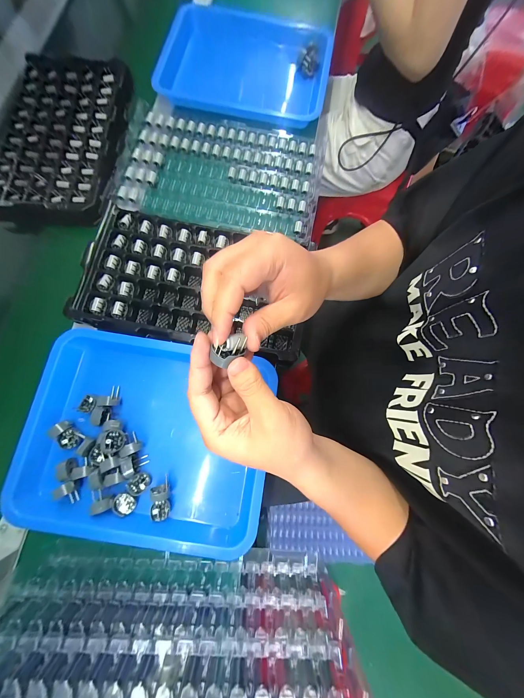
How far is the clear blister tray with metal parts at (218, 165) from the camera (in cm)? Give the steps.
Edges: (119, 157), (316, 190)
True span ≈ 36.8 cm
Span in pixels = √((316 - 119)² + (190 - 157)²) = 200 px
Focal length ≈ 240 px
Distance from the camera = focal length × true span / span in pixels = 240 × 36.8 / 200 = 44.2 cm
